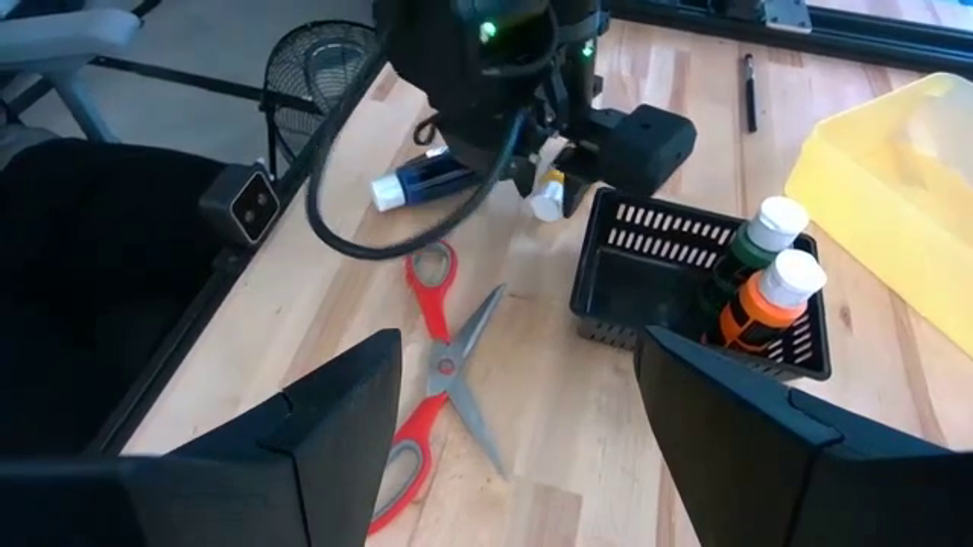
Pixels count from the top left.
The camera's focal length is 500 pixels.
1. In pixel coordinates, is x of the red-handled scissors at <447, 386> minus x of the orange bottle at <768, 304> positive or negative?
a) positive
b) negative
b
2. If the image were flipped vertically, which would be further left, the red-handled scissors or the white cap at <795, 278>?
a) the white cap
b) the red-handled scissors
b
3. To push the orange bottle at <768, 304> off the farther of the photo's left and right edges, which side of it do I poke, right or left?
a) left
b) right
b
